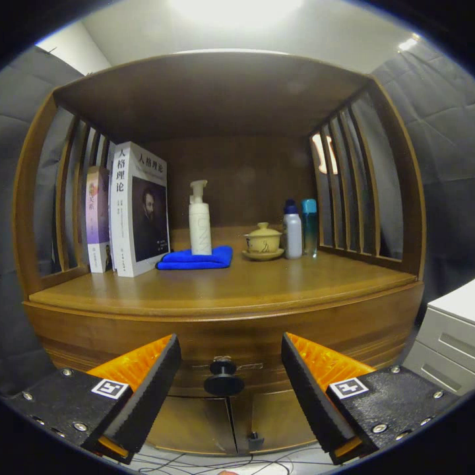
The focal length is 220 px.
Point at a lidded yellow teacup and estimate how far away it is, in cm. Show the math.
Location: (264, 241)
Opposite edges: (246, 241), (280, 241)
Size in pixels = 280 − 246 = 34 px
Real size ≈ 8.1 cm
Depth = focal length × real size / size in pixels = 220 × 8.1 / 34 = 52.4 cm
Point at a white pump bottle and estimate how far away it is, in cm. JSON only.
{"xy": [198, 221], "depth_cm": 53.8}
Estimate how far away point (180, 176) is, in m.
0.631
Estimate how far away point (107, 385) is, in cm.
6.7
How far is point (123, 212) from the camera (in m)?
0.379
